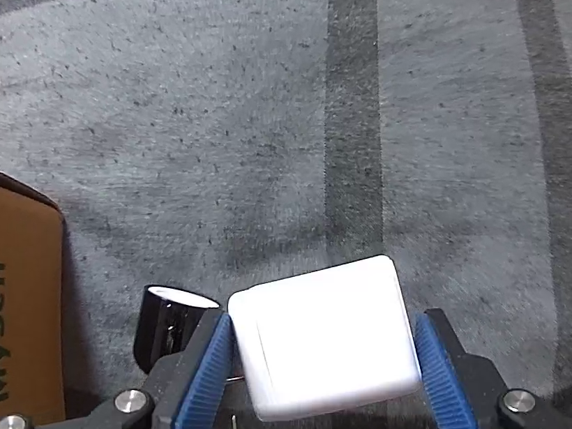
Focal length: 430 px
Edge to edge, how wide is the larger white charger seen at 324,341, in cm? about 4.9cm
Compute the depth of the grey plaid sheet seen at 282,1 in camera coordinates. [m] about 0.226m
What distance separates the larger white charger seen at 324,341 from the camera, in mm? about 115mm
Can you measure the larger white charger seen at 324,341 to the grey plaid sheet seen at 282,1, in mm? about 193mm
